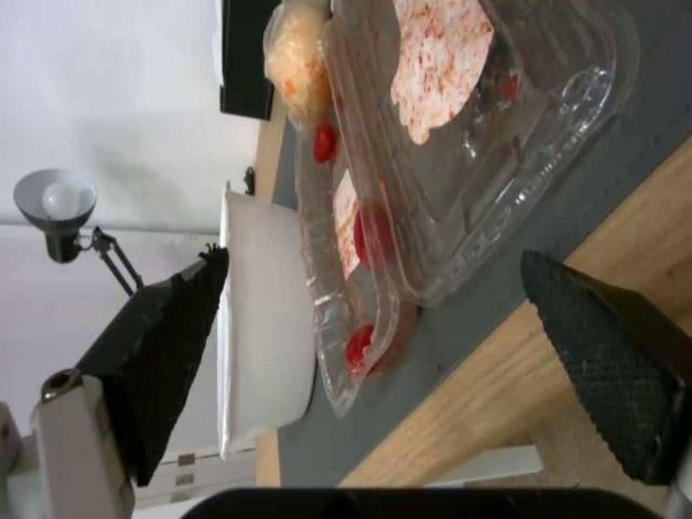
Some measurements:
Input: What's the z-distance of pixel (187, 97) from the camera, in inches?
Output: 30.1in
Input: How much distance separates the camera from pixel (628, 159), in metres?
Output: 0.100m
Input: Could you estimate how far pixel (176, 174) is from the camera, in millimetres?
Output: 886mm
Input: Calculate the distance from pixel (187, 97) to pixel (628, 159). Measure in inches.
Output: 32.5in
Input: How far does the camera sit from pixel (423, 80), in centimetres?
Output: 16.5cm
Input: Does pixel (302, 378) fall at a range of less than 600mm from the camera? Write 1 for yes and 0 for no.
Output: 1
